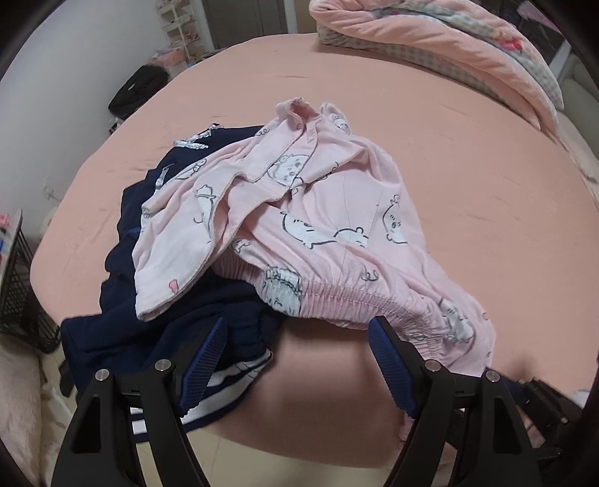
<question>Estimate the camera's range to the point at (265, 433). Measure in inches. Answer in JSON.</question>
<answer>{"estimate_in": 5.0}</answer>
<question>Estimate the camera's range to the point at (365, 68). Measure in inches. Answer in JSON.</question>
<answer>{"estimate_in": 15.8}</answer>
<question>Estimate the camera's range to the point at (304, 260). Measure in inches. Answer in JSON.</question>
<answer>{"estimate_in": 4.6}</answer>
